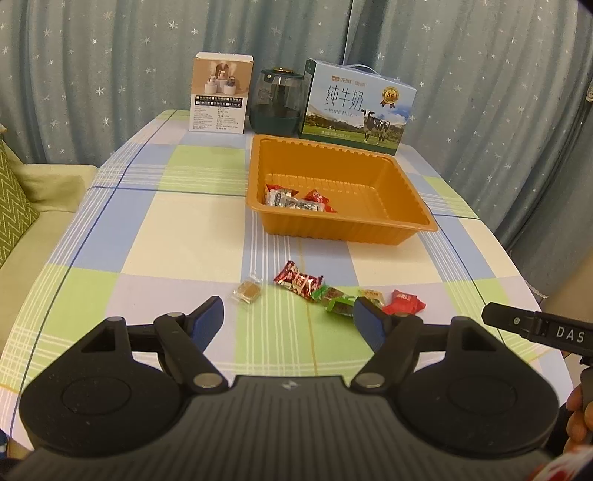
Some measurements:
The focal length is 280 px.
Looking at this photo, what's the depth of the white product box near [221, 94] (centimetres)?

about 56.0 centimetres

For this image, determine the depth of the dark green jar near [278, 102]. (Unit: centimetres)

about 58.5 centimetres

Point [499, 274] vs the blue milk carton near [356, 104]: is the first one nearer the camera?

yes

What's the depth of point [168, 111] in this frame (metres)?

about 0.705 metres

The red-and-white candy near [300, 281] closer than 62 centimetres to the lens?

yes

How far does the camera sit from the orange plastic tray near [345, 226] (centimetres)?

about 36.2 centimetres

